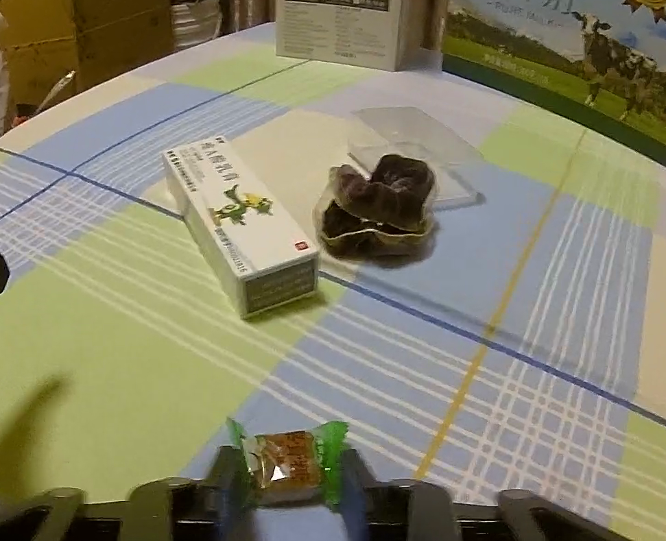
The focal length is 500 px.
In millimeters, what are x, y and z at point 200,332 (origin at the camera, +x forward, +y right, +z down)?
(211, -56, 26)

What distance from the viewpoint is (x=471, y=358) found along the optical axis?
0.21 meters

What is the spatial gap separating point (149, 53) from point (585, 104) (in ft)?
3.59

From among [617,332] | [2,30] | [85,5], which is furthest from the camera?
[85,5]

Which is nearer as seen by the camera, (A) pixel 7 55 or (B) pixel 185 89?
(B) pixel 185 89

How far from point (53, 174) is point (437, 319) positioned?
27.2cm

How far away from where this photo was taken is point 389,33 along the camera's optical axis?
18.92 inches

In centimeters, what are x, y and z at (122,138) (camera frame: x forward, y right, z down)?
(35.9, -15.6, -10.4)

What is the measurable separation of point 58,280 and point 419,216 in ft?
0.60

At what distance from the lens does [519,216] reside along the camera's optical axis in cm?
30.3

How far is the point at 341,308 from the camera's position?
0.749 feet

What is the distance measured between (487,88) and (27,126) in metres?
0.44

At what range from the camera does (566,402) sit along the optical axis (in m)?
0.19

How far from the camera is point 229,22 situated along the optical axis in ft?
4.75

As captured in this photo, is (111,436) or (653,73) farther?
(653,73)

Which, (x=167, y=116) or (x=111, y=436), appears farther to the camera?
(x=167, y=116)

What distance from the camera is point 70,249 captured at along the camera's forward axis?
252mm

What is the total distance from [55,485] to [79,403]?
37 millimetres

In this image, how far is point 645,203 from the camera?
342mm

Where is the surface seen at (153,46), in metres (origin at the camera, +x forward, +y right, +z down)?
(1.188, -0.445, -0.594)

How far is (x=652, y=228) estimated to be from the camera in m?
0.31

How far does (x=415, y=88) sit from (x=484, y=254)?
0.26 metres

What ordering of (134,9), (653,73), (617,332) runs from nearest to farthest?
(617,332) < (653,73) < (134,9)
